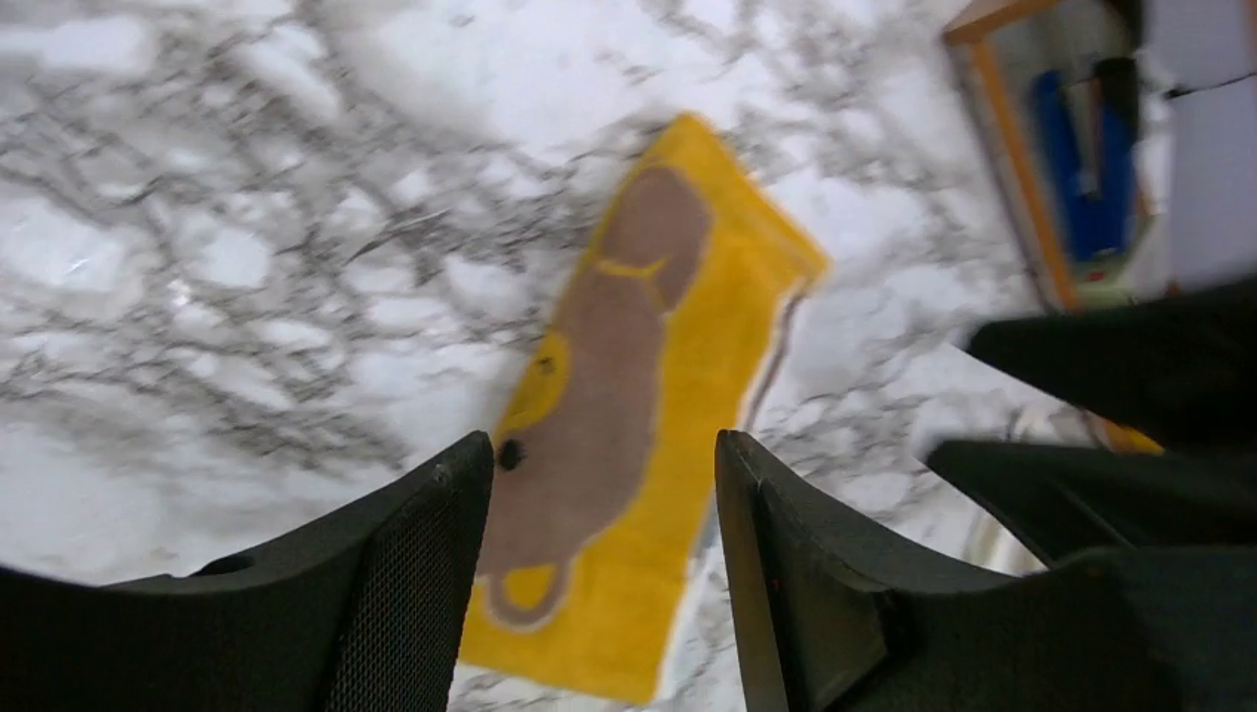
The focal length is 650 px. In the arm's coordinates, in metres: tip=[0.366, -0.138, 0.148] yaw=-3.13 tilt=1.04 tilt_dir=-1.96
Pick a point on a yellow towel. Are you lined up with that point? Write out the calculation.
Yellow towel: at (652, 367)
Spot straight below the gripper: (432, 422)
Offset right in the picture ≈ 0.091 m
Offset up in the picture ≈ 0.023 m
Picture right, in the arm's axes = (cos(yaw), sin(yaw)) = (cos(-3.13), sin(-3.13)) = (-1.000, -0.012)
Picture up, in the arm's axes = (-sin(yaw), cos(yaw)) = (0.012, -1.000)
Move = offset right * picture right + offset up * picture up = 0.091 * (-1.000, -0.012) + 0.023 * (0.012, -1.000) = (-0.091, -0.024) m
New position = tip + move = (0.366, -0.138) + (-0.091, -0.024) = (0.275, -0.162) m
Distance to move = sqrt((-0.091)^2 + (-0.024)^2) = 0.094 m
Lined up (within 0.02 m)? 0.094 >= 0.02, so no
